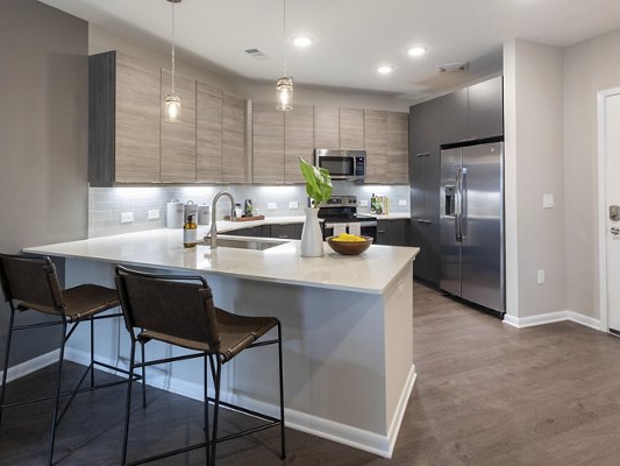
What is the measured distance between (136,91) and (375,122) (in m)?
3.25

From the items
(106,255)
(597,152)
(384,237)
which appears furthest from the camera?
(384,237)

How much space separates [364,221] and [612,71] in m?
2.83

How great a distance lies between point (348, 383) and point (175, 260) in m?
1.17

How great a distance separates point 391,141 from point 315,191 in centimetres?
366

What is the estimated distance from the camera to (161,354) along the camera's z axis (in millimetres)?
2633

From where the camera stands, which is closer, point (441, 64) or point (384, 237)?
point (441, 64)

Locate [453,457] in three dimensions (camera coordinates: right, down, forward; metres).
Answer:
(0.68, 1.07, 1.96)

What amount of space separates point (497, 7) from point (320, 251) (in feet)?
7.65

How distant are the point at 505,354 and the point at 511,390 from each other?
63 centimetres

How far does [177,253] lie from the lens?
259cm

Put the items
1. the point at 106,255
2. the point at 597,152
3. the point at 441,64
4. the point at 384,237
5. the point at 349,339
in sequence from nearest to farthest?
1. the point at 349,339
2. the point at 106,255
3. the point at 597,152
4. the point at 441,64
5. the point at 384,237

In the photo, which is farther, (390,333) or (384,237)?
(384,237)

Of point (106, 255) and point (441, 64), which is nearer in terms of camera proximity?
point (106, 255)

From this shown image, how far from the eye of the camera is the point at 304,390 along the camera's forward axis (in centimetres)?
218

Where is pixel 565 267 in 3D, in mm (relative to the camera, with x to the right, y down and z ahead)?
(2499, 335, 4019)

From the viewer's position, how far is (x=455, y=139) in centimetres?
455

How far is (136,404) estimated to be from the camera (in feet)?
8.03

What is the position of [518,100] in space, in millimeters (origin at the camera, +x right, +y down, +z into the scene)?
(1904, -1207, 3762)

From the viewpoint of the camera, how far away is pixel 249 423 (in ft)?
7.36

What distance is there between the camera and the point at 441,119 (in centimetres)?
481

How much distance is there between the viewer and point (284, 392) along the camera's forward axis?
223 centimetres

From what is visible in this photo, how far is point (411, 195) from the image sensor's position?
218 inches
